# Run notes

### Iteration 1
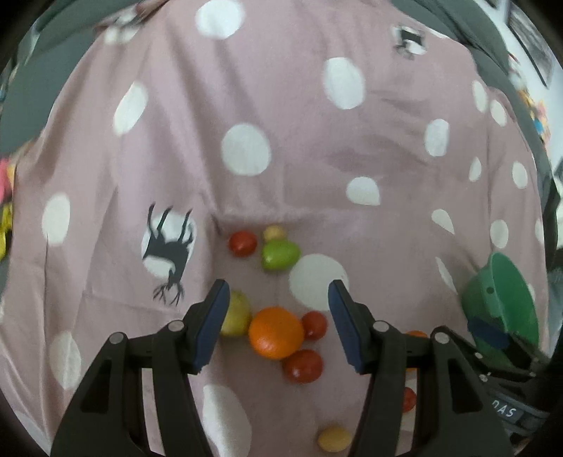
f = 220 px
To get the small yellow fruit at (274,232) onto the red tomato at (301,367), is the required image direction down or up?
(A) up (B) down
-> (B)
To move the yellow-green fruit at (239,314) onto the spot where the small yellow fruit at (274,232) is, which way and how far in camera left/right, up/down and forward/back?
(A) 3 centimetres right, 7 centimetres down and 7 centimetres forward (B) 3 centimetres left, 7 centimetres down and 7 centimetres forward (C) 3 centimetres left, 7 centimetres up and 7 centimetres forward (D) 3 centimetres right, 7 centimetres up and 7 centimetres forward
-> (D)
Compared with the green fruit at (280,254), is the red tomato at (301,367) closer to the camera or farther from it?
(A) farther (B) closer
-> (B)
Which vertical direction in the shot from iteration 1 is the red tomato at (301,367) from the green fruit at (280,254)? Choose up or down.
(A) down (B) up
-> (A)

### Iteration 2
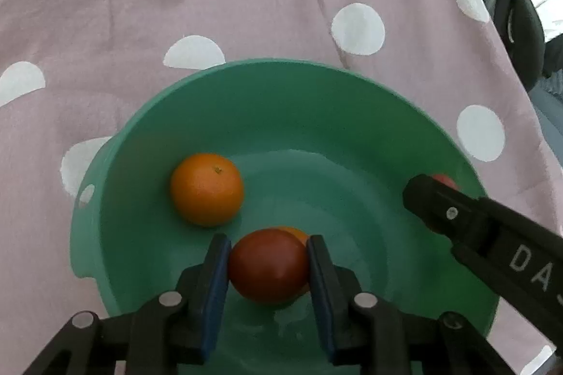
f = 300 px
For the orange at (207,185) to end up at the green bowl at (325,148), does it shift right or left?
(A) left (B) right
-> (B)
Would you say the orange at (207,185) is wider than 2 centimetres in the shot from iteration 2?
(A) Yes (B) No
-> (A)
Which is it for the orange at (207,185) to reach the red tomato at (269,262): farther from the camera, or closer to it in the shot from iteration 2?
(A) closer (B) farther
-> (A)
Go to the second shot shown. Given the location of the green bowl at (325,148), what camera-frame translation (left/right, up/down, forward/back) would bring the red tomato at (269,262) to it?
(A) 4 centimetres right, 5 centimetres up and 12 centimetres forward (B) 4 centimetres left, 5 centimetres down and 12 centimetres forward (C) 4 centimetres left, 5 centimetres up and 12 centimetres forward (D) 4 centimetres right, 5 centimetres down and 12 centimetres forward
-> (A)
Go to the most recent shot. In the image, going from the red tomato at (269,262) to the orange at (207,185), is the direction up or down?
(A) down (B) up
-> (B)
